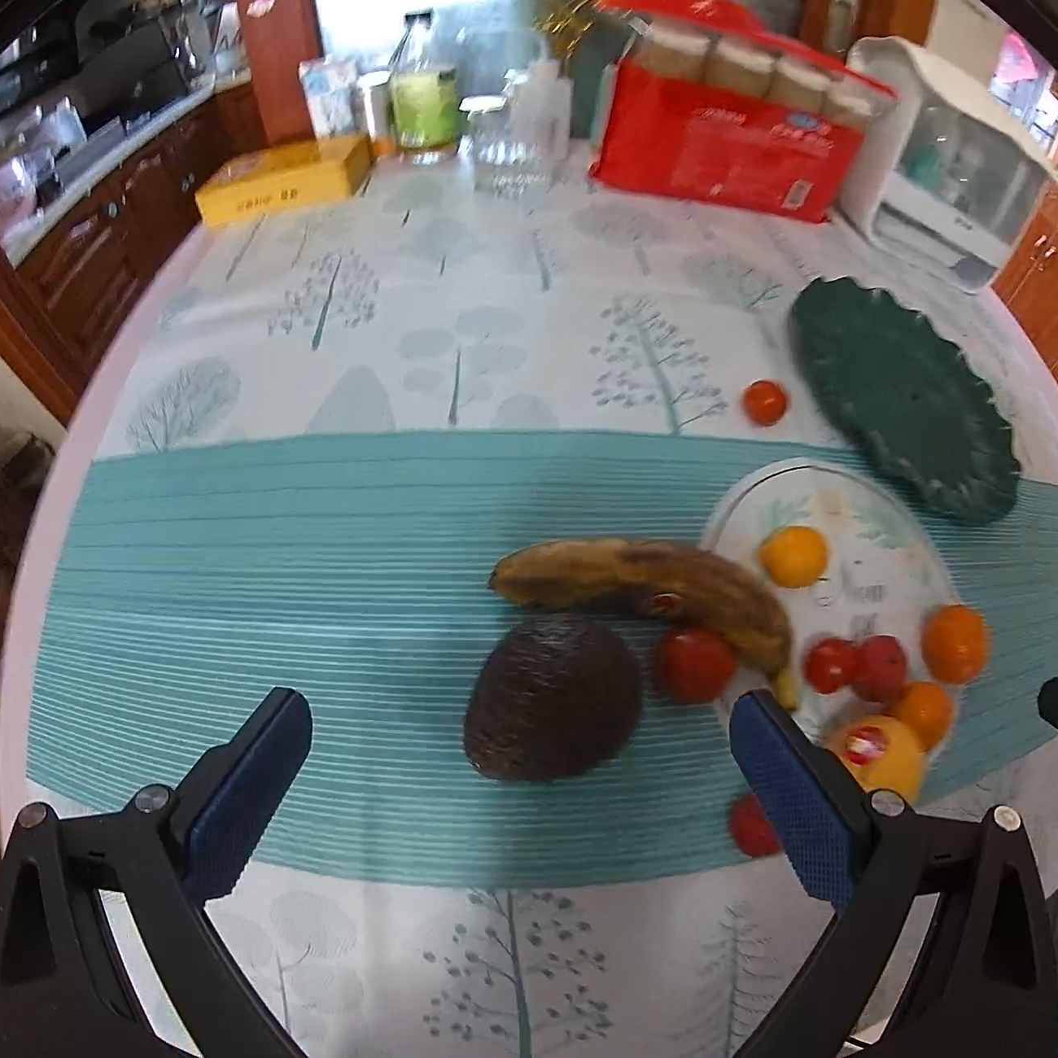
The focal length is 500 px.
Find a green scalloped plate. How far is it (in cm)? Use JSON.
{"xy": [894, 387], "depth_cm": 29.2}
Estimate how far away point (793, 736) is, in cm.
8.6
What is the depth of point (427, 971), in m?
0.16
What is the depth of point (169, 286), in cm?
34.7
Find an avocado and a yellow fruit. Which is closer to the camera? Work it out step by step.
Avocado: pixel (556, 706), depth ≈ 16.0 cm
Yellow fruit: pixel (795, 553), depth ≈ 21.4 cm
Compare the depths: 16.0 < 21.4
Closer: avocado
